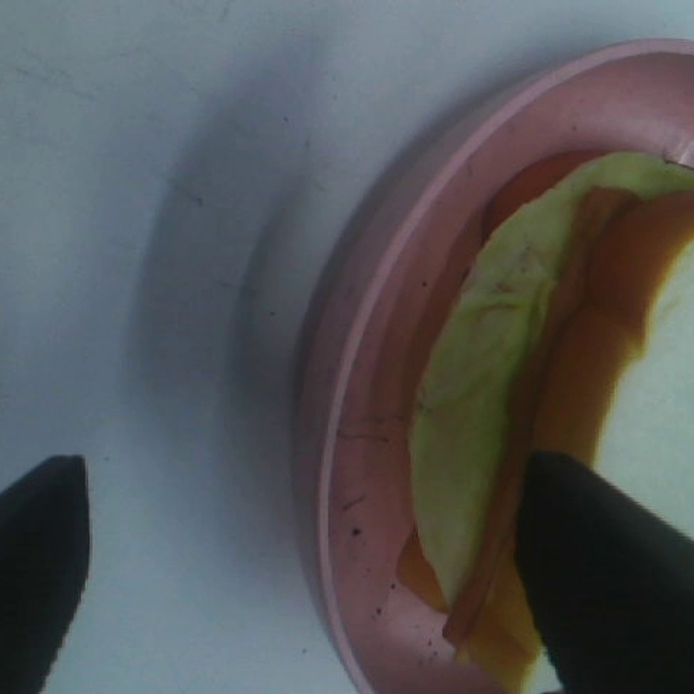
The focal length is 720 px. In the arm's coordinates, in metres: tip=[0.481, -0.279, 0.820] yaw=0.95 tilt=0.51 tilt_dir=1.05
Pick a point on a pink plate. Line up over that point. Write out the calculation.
Pink plate: pixel (349, 434)
Spot straight below the gripper: (173, 381)
Offset right in the image ≈ 0.045 m
Offset up in the image ≈ -0.022 m
Image right, in the arm's axes = (cos(yaw), sin(yaw)) = (cos(0.95), sin(0.95)) = (0.582, 0.813)
Image up, in the arm's axes = (-sin(yaw), cos(yaw)) = (-0.813, 0.582)
Move = offset right × image right + offset up × image up = 0.045 × (0.582, 0.813) + (-0.022) × (-0.813, 0.582) = (0.044, 0.024) m
Goal = tip + move = (0.481, -0.279) + (0.044, 0.024) = (0.525, -0.255) m
Distance to move = √(0.044² + 0.024²) = 0.050 m
Lined up before moving (within 0.02 m)? 0.050 ≥ 0.02, so no
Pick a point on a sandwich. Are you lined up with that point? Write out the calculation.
Sandwich: pixel (654, 391)
Spot straight below the gripper: (173, 381)
Offset right in the image ≈ 0.099 m
Offset up in the image ≈ -0.001 m
Image right, in the arm's axes = (cos(yaw), sin(yaw)) = (cos(0.95), sin(0.95)) = (0.582, 0.813)
Image up, in the arm's axes = (-sin(yaw), cos(yaw)) = (-0.813, 0.582)
Move = offset right × image right + offset up × image up = 0.099 × (0.582, 0.813) + (-0.001) × (-0.813, 0.582) = (0.058, 0.080) m
Goal = tip + move = (0.481, -0.279) + (0.058, 0.080) = (0.539, -0.199) m
Distance to move = √(0.058² + 0.080²) = 0.099 m
Lined up (within 0.02 m)? 0.099 ≥ 0.02, so no
